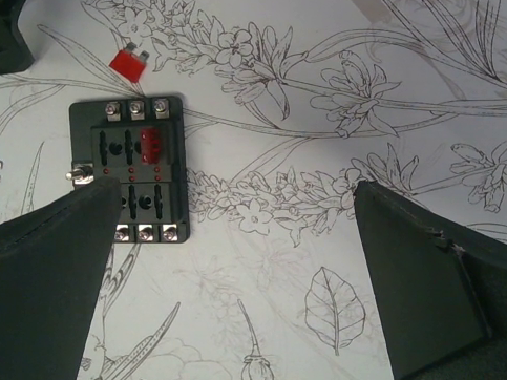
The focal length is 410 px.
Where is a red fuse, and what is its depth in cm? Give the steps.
Location: (129, 64)
Opposite edges: (117, 52), (143, 70)
Apparent span = sqrt((143 - 117)^2 + (70 - 52)^2) = 32 px
Real span ≈ 1.9 cm
Distance from the camera = focal length * real span / apparent span = 410 * 1.9 / 32 = 24.3 cm
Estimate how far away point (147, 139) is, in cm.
21.3
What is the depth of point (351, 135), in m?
0.22
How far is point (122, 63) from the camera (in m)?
0.24
